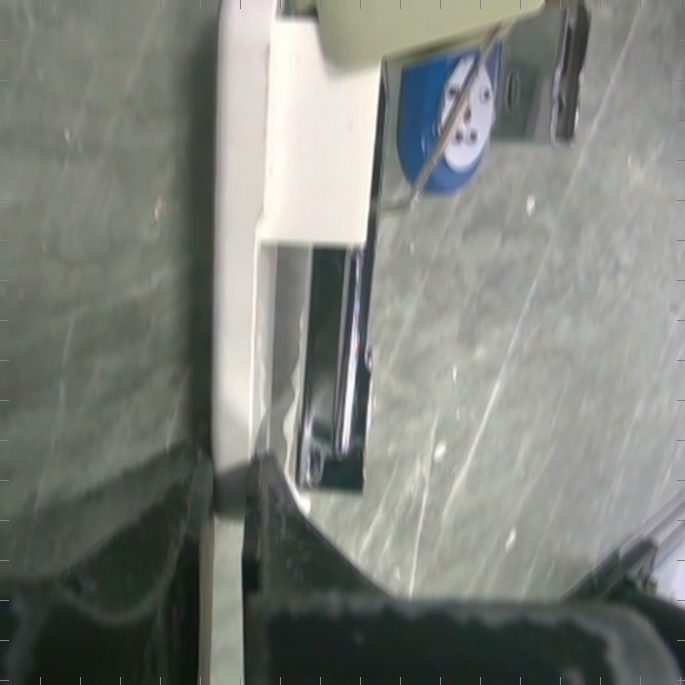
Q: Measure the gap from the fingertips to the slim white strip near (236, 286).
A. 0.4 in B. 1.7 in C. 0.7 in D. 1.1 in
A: B
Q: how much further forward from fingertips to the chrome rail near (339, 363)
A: 0.3 in
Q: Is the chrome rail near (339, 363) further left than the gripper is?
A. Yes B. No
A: B
